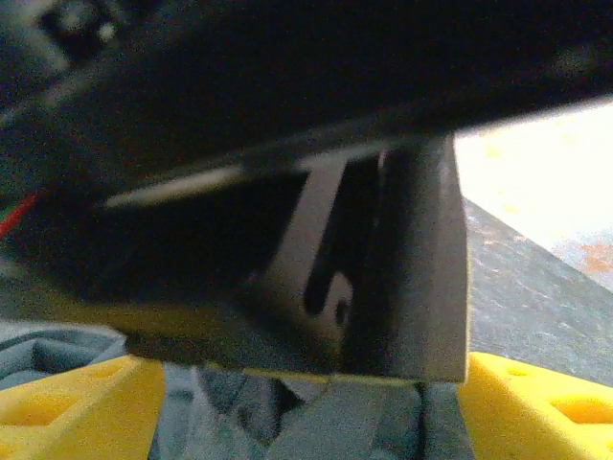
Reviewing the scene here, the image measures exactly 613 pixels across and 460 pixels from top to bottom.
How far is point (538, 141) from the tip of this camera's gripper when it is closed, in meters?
0.560

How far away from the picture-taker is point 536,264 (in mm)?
531

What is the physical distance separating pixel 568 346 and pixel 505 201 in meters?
0.234

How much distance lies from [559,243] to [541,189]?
9.0cm

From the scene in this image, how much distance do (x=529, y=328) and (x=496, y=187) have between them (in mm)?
238

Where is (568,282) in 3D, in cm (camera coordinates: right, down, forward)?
(36.6, 7.8, 52.6)

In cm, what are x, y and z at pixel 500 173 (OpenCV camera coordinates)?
(29.1, -8.1, 57.0)

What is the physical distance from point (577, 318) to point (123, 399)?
1.815 feet

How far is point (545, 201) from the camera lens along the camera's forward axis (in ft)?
1.801

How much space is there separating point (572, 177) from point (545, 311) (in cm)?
19.9

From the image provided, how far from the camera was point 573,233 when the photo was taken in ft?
1.786

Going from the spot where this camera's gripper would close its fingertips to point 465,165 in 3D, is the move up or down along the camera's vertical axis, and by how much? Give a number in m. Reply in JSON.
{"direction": "up", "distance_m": 0.133}

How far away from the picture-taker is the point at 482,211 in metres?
0.595

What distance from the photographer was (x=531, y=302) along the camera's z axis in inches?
18.30

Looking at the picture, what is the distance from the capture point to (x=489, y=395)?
7.6 centimetres

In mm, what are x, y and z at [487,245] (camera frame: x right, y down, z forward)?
(249, 27, 525)

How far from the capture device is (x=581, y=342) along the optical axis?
440 mm

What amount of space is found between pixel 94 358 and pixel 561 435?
10.33 inches

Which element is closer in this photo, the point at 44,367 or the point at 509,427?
the point at 509,427

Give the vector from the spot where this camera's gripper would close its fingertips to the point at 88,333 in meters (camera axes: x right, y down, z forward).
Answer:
(-0.153, 0.038, 0.161)

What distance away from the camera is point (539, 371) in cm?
7.9

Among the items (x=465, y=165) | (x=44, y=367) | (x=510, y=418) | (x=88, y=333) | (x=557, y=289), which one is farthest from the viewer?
(x=465, y=165)

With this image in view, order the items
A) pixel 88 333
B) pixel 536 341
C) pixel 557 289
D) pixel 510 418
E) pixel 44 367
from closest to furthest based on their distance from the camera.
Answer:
pixel 510 418 < pixel 44 367 < pixel 88 333 < pixel 536 341 < pixel 557 289

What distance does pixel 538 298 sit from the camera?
47.4 centimetres

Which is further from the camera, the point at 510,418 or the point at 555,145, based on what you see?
the point at 555,145

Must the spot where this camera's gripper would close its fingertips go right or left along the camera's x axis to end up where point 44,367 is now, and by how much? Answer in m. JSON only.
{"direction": "left", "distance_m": 0.160}

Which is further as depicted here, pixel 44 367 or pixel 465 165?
pixel 465 165
